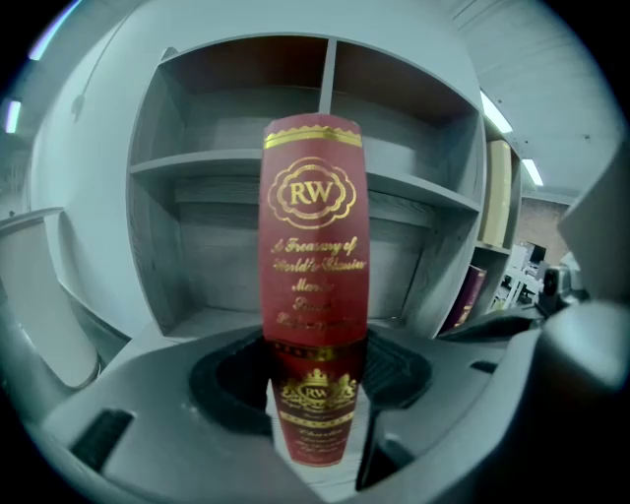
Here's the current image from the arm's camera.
- Say the depth of the book seen at (316, 227). Measure in millimetres. Digits only.
= 61
- Order the spot at (308, 157) and the spot at (412, 163) by distance to the camera: which is closest?
= spot at (308, 157)
- Tell me if the spot at (237, 191) is nearer to the camera than 500 millimetres. Answer yes or no.
= Yes
- Give me the depth of the spot at (212, 307). Measure in millimetres. Digits only.
= 347
